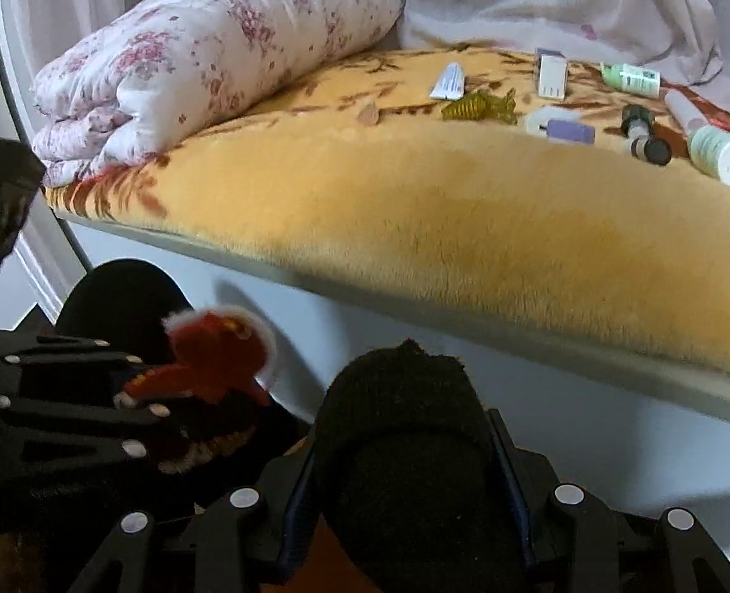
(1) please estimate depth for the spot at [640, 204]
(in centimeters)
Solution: ~15.1 centimeters.
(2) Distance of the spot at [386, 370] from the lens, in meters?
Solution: ~0.107 meters.
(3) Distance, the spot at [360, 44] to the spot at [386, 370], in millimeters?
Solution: ~757 millimeters.
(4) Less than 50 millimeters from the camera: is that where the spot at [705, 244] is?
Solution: No.
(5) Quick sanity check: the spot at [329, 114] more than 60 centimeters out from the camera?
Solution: No.
